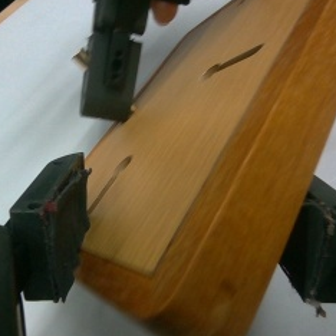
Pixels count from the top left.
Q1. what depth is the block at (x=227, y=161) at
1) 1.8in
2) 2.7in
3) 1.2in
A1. 2) 2.7in

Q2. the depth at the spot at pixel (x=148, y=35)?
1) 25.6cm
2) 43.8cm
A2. 1) 25.6cm

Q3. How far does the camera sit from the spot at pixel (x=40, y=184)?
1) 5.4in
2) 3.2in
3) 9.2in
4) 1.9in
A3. 2) 3.2in

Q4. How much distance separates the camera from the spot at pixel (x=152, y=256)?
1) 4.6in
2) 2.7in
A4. 2) 2.7in

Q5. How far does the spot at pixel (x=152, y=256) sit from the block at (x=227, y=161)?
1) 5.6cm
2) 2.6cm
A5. 2) 2.6cm

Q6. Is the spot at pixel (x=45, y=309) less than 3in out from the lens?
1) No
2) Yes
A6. 1) No

